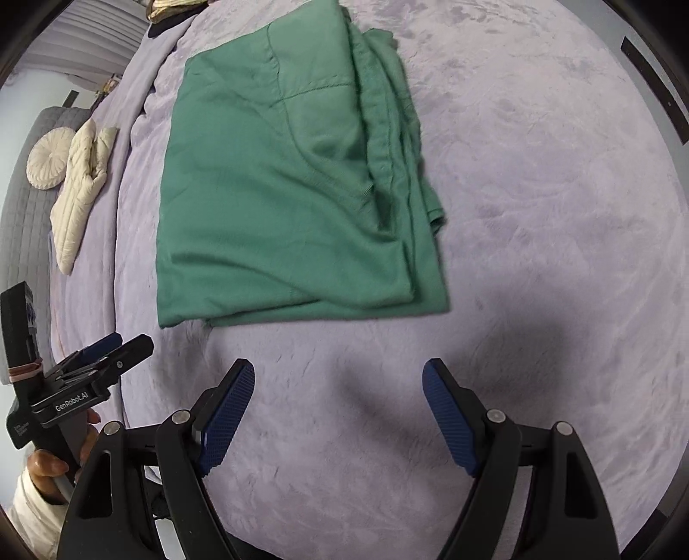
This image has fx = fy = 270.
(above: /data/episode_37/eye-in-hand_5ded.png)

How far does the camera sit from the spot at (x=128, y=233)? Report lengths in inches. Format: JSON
{"estimate_in": 13}

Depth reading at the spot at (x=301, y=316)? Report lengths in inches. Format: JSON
{"estimate_in": 7}

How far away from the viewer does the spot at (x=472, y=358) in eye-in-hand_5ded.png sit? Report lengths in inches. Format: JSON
{"estimate_in": 5}

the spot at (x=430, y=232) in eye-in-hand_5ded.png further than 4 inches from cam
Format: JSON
{"estimate": true}

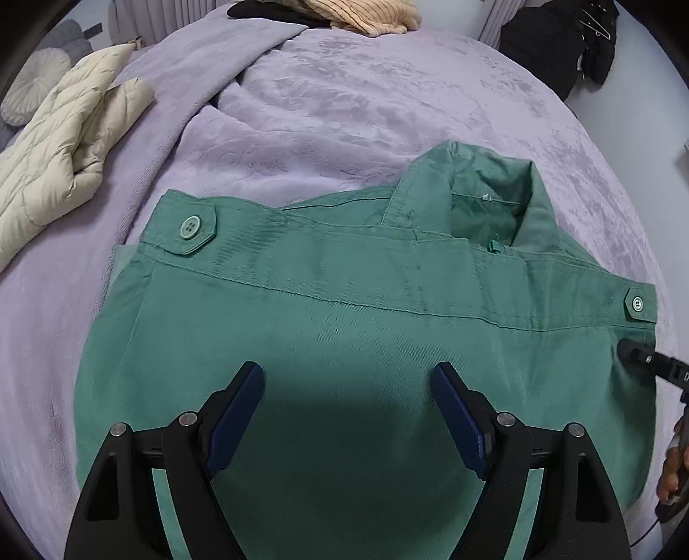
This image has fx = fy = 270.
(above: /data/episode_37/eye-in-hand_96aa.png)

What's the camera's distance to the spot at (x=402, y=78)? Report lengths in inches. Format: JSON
{"estimate_in": 12}

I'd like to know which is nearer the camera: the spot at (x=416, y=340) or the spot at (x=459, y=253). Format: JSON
{"estimate": "spot at (x=416, y=340)"}

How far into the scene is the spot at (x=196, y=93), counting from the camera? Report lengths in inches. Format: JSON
{"estimate_in": 9}

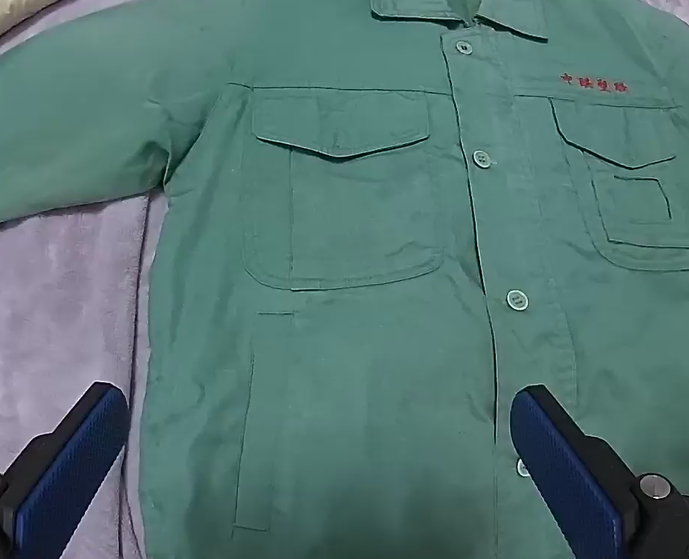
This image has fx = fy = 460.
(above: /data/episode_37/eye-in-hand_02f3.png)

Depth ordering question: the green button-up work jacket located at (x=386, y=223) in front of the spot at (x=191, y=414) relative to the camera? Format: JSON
{"estimate": false}

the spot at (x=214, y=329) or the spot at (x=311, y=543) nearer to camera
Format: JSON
{"estimate": "spot at (x=311, y=543)"}

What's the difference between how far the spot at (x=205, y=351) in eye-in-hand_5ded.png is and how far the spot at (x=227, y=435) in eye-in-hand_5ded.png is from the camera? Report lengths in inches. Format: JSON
{"estimate_in": 6}

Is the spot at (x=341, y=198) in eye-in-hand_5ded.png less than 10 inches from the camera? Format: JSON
{"estimate": true}

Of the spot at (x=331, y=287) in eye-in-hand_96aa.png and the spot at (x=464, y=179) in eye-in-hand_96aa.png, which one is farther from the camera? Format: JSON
{"estimate": "spot at (x=464, y=179) in eye-in-hand_96aa.png"}

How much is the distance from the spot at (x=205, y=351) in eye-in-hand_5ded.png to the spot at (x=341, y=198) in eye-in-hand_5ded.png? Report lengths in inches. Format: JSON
{"estimate_in": 8}

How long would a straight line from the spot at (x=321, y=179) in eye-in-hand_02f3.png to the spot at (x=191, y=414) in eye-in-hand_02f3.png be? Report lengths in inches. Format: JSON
{"estimate_in": 7}

